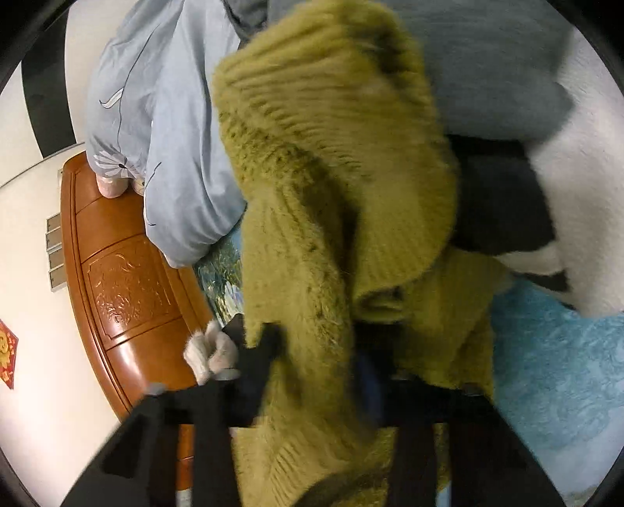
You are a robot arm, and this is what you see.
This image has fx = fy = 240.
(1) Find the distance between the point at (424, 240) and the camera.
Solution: Looks like 3.1 in.
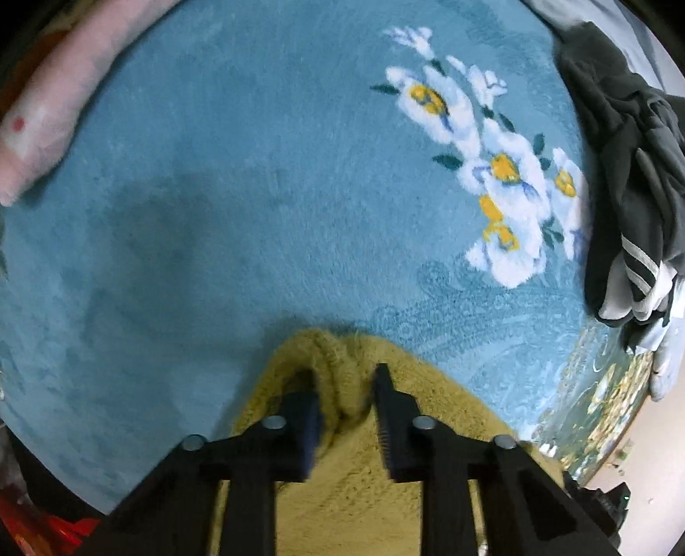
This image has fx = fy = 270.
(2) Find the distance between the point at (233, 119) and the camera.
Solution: Looks like 4.4 in.
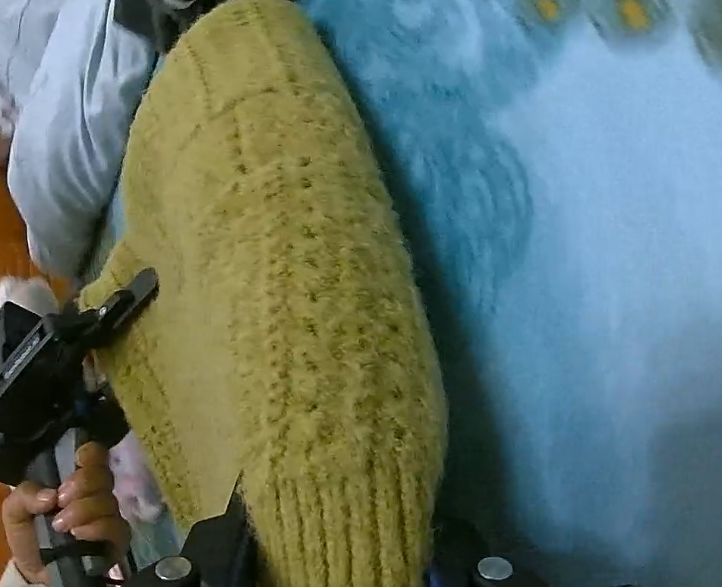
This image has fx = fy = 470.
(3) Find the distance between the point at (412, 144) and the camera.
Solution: Looks like 5.7 in.
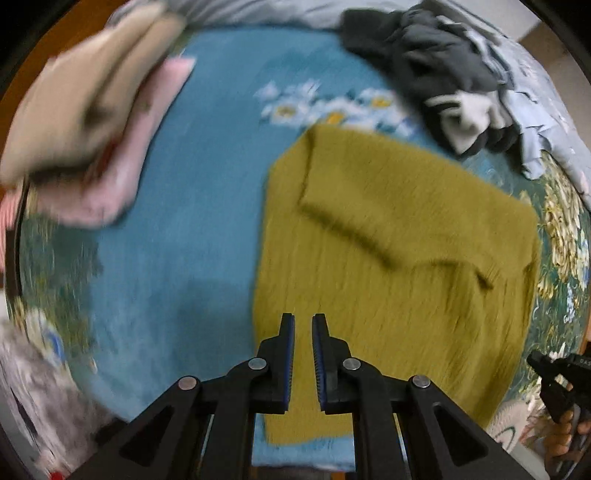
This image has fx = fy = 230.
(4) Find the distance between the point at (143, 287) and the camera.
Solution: Looks like 9.0 in.
